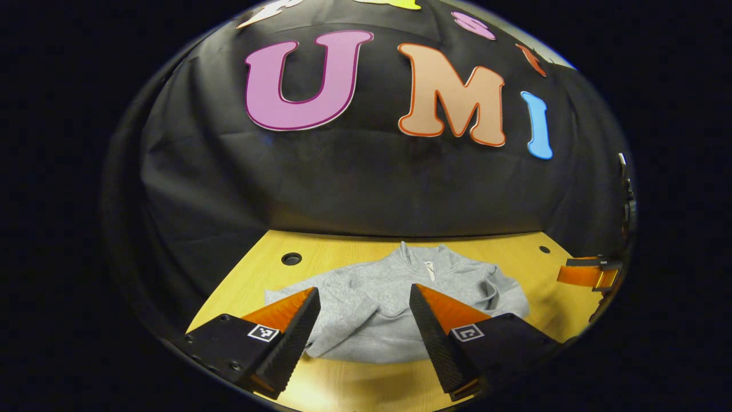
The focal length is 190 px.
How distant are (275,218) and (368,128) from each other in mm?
370

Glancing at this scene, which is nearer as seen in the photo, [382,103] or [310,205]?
[382,103]

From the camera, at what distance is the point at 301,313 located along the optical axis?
10.1 centimetres

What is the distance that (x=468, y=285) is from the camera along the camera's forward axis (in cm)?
30.4

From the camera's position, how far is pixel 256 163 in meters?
0.40

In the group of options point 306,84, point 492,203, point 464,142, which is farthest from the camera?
point 492,203

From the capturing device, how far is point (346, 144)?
38.1 cm

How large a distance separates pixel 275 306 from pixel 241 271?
33.3 centimetres

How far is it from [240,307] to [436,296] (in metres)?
0.34

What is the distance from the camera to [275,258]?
1.313 ft

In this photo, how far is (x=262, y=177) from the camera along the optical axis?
0.42 metres

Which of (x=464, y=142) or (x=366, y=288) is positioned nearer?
(x=366, y=288)

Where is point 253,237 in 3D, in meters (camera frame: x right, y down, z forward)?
(-0.357, 0.097, 0.496)

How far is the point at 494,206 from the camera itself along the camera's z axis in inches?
17.50

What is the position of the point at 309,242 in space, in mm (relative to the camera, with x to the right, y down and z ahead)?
(-155, 102, 476)

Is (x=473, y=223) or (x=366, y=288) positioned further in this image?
(x=473, y=223)

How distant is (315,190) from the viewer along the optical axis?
0.43 metres

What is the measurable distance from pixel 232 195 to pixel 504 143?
0.78 m

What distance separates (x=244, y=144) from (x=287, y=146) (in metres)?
0.13

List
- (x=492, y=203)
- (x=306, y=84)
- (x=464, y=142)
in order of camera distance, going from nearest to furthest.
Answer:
(x=306, y=84), (x=464, y=142), (x=492, y=203)

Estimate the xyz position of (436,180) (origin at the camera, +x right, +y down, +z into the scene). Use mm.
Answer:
(169, -82, 416)

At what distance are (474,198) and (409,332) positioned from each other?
40.2cm

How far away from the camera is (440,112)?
0.34 meters
